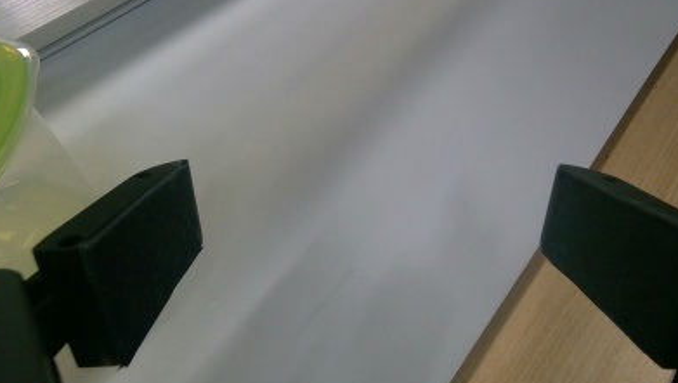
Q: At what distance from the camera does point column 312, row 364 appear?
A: 11.7 cm
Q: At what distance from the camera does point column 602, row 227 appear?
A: 7.7 cm
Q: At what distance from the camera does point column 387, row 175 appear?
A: 15.3 cm
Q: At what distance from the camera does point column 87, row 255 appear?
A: 6.1 cm
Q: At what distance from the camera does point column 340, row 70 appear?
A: 18.8 cm
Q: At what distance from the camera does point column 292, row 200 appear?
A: 14.9 cm
